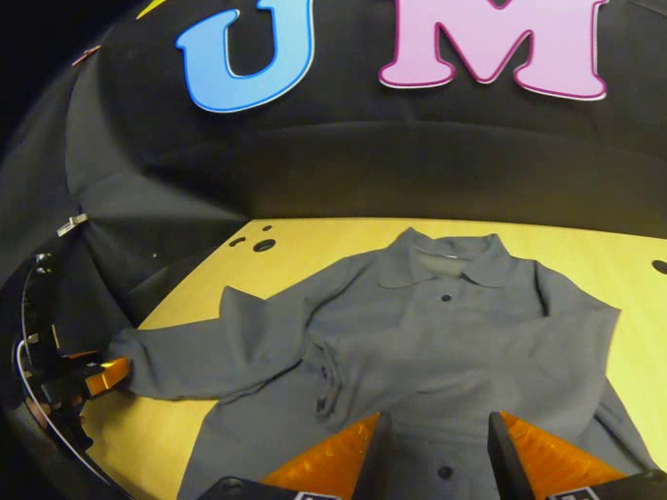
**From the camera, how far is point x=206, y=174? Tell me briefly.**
Its depth is about 727 mm.

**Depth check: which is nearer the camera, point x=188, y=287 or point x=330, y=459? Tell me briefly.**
The closer one is point x=330, y=459.

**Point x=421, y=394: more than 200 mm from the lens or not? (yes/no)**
yes

